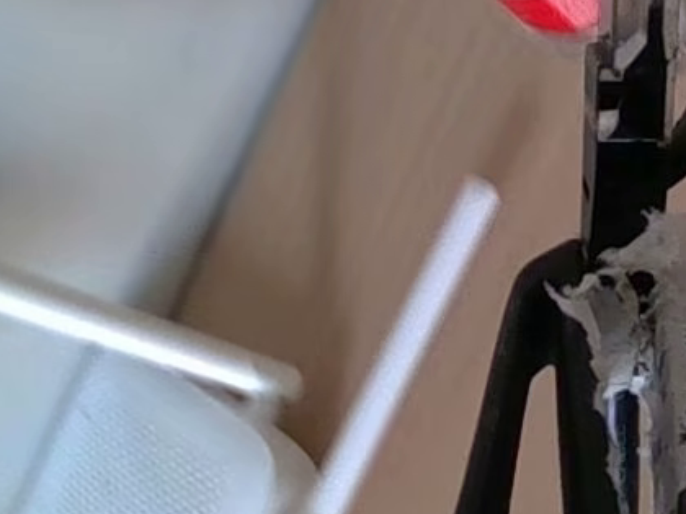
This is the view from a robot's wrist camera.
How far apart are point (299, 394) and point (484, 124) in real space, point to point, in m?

about 0.139 metres

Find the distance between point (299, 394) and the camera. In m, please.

about 0.463 metres

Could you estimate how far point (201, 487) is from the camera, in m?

about 0.445 metres

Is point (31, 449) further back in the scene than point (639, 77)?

yes

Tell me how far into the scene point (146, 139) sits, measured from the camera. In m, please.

about 0.482 metres

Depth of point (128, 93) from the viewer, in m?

about 0.469 metres

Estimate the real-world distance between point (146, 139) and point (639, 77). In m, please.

about 0.393 metres

